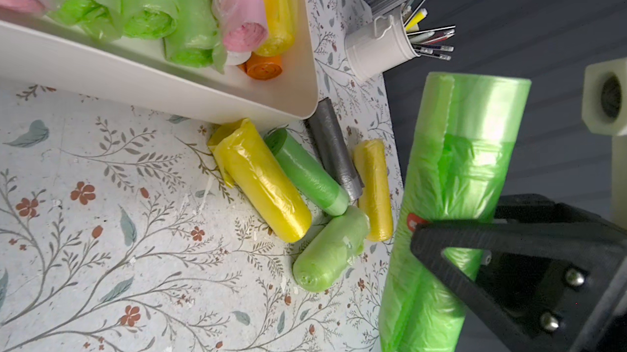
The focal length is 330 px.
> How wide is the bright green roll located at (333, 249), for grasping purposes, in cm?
5.4 cm
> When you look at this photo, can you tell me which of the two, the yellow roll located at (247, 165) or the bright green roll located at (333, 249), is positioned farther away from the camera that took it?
the bright green roll
